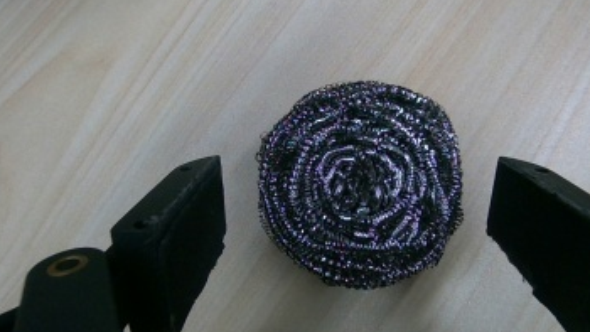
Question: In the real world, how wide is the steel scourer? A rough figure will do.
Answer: 5cm

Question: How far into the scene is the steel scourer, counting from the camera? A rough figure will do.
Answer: 9cm

